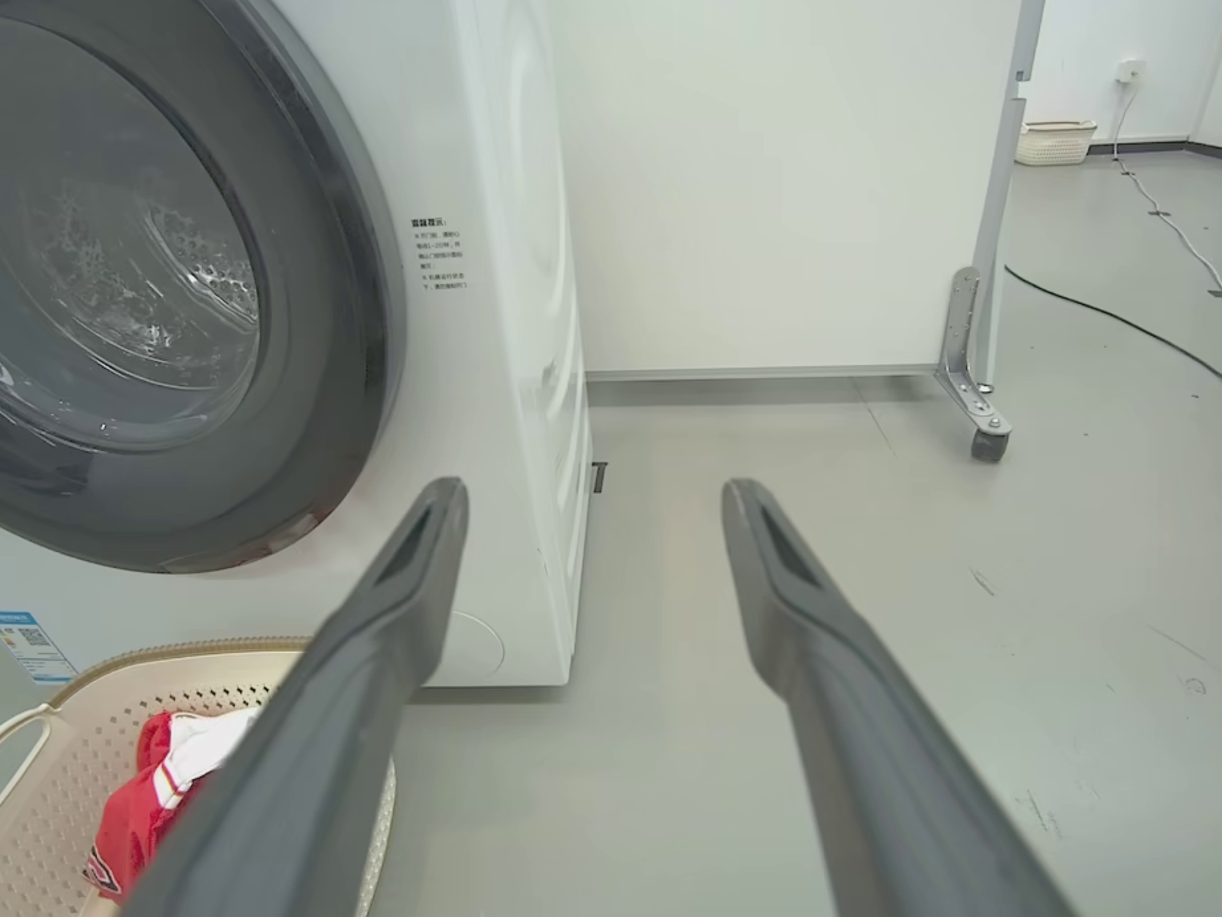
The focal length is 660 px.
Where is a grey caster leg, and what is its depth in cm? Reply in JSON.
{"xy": [967, 390], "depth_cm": 92.6}
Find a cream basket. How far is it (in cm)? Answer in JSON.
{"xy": [5, 865], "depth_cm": 43.1}
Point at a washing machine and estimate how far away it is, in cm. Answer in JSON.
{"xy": [141, 202], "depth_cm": 42.0}
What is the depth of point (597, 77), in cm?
82.0
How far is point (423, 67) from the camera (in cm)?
33.7
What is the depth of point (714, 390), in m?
1.120
